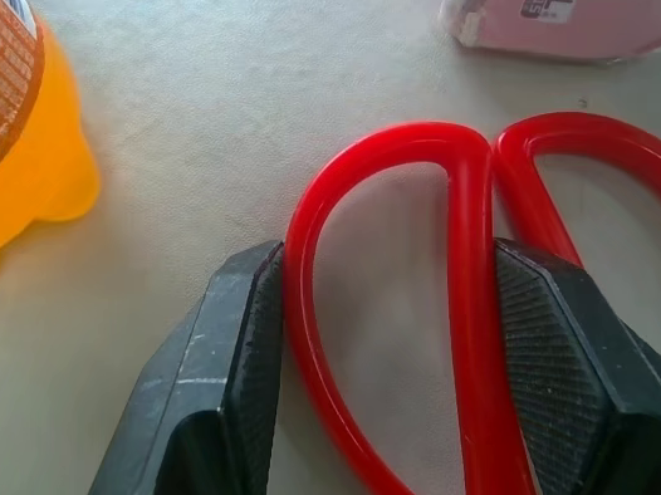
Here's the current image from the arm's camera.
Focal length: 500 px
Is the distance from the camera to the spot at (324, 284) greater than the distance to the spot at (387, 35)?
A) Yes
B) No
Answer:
B
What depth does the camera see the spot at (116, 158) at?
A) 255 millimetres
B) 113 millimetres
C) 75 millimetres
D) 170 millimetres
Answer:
B
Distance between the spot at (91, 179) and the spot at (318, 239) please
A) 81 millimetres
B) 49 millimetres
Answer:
B
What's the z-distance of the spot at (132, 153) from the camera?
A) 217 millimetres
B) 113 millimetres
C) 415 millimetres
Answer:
B
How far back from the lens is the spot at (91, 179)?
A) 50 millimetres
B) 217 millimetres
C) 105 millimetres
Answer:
C
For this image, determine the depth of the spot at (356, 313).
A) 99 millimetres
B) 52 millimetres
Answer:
A
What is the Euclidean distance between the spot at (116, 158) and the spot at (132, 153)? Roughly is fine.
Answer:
4 millimetres.
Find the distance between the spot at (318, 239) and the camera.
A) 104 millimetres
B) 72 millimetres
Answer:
A
